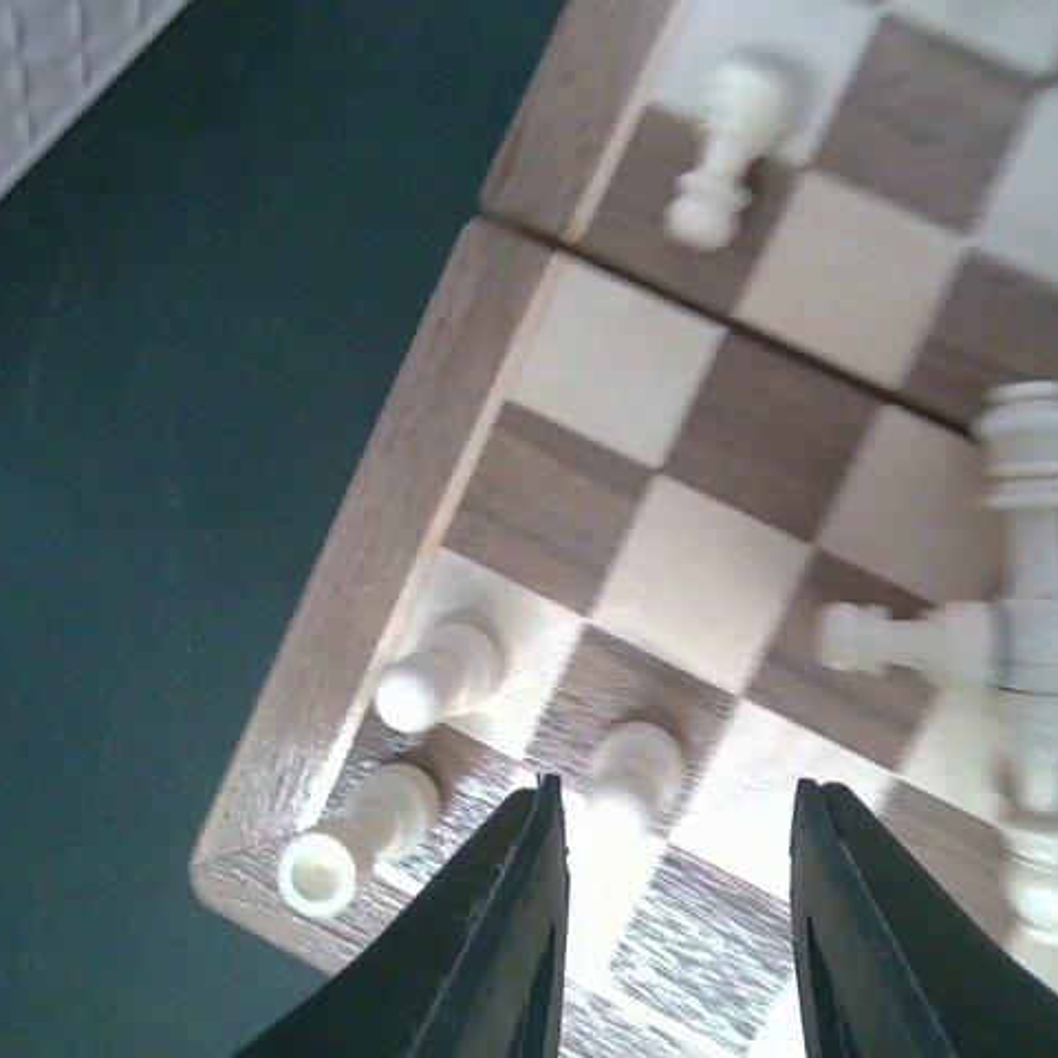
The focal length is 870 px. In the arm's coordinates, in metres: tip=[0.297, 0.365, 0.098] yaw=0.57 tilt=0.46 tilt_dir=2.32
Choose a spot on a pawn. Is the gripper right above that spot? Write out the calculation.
Pawn: pixel (446, 682)
Spot straight below the gripper: (706, 717)
Gap right in the image ≈ -0.041 m
Gap up in the image ≈ 0.008 m
Image right, in the arm's axes = (cos(yaw), sin(yaw)) = (cos(0.57), sin(0.57)) = (0.842, 0.540)
Image up, in the arm's axes = (-sin(yaw), cos(yaw)) = (-0.540, 0.842)
Move = gap right × image right + gap up × image up = -0.041 × (0.842, 0.540) + 0.008 × (-0.540, 0.842) = (-0.039, -0.015) m
Target = tip + move = (0.297, 0.365) + (-0.039, -0.015) = (0.258, 0.350) m
Length of the move = √((-0.039)² + (-0.015)²) = 0.042 m
Lined up (within 0.02 m)? 0.042 ≥ 0.02, so no
